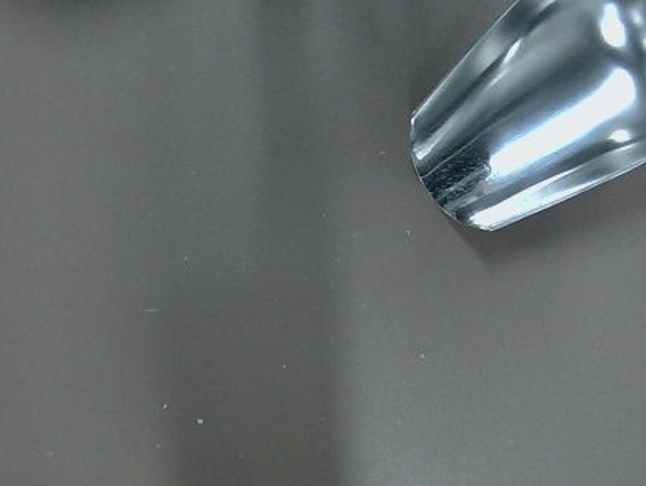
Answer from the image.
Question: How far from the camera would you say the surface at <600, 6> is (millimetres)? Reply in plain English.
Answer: 323 millimeters or so.

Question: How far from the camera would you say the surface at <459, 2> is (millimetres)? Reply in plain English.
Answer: 362 millimeters or so.

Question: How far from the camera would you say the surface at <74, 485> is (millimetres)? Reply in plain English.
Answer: 379 millimeters or so.

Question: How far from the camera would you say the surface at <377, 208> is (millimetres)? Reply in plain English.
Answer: 364 millimeters or so.

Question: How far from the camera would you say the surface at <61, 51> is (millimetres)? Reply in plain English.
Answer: 389 millimeters or so.

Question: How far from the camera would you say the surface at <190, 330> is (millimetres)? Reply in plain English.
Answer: 374 millimeters or so.

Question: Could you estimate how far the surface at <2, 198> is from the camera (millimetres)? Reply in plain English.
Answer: Roughly 390 millimeters.

